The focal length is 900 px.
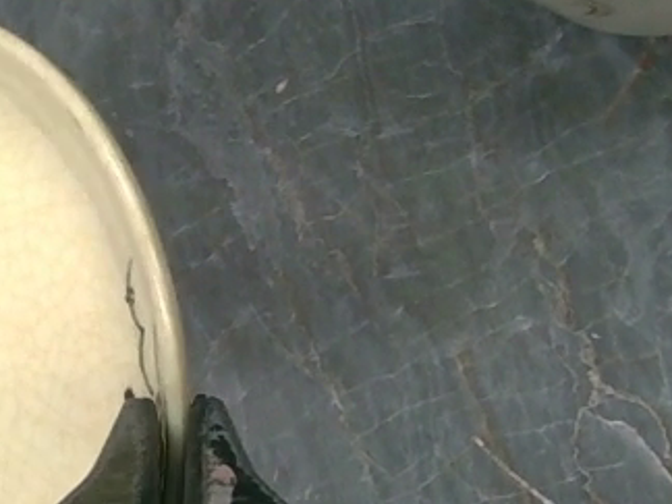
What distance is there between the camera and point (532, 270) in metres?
0.289

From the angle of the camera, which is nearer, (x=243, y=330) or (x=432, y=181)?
(x=432, y=181)

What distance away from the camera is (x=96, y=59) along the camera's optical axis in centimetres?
37.3

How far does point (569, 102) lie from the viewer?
283 millimetres

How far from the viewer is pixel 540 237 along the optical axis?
28.8 cm

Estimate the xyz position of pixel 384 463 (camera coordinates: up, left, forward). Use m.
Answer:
(-0.074, -0.016, 0.315)

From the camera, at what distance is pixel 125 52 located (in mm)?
365

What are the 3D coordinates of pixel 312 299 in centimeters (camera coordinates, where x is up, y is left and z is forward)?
(-1.7, 1.0, 32.7)

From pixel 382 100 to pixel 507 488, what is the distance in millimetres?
133

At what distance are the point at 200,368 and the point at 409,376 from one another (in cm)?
8.9

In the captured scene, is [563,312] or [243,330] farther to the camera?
[243,330]

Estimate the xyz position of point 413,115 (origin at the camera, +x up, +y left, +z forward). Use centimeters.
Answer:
(4.5, -2.4, 30.6)

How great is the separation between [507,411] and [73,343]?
0.545 feet

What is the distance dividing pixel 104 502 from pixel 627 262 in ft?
0.699

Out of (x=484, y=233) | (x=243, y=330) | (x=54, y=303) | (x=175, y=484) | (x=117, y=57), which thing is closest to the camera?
(x=175, y=484)

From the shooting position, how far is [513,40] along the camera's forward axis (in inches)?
11.41

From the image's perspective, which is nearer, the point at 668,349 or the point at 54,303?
the point at 54,303

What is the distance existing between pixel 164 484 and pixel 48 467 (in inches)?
3.20

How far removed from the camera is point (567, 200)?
28.3cm

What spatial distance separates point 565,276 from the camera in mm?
284

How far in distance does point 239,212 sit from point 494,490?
13.4cm

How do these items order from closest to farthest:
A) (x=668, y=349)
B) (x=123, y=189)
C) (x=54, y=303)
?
1. (x=123, y=189)
2. (x=54, y=303)
3. (x=668, y=349)

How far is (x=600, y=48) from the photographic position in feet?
0.914
